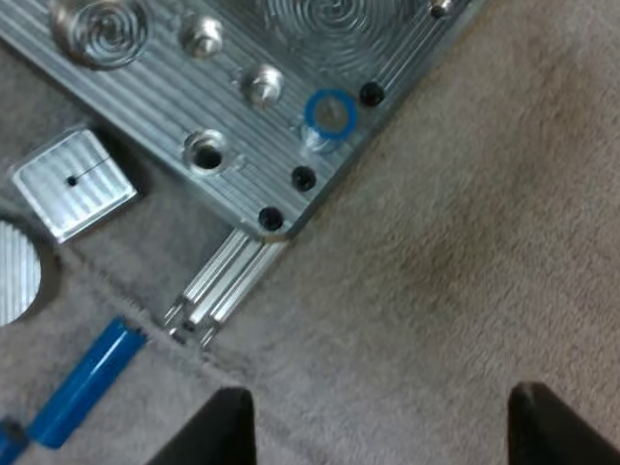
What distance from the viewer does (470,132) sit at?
1.169 feet

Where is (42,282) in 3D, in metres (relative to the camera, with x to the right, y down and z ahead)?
(-0.117, 0.022, 0.322)

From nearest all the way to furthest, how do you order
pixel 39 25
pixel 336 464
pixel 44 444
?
1. pixel 39 25
2. pixel 44 444
3. pixel 336 464

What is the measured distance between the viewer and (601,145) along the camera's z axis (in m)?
0.360

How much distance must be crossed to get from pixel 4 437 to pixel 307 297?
0.493ft

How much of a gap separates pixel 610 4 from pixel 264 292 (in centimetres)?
22.8

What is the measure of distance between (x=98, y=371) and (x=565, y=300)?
230 mm

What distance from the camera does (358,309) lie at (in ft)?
1.162

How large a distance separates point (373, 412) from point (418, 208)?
10.4 centimetres

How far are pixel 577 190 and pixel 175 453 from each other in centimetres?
31.8

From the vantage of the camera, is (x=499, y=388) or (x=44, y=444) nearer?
(x=44, y=444)

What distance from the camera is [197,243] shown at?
0.350 m

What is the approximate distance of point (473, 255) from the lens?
0.357m

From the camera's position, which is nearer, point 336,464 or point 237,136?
point 237,136

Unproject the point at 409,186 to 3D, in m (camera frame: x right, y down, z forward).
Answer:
(0.050, -0.023, 0.355)

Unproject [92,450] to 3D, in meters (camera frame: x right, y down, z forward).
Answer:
(-0.103, 0.104, 0.348)

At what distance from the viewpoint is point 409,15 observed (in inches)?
11.69

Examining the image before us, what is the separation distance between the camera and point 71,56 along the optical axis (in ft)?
0.951

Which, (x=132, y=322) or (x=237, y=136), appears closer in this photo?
(x=237, y=136)

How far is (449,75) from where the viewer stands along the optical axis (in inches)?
13.99

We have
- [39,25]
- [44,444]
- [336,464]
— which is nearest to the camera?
[39,25]

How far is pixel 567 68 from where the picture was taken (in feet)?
1.178

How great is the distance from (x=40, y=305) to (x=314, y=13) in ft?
0.609
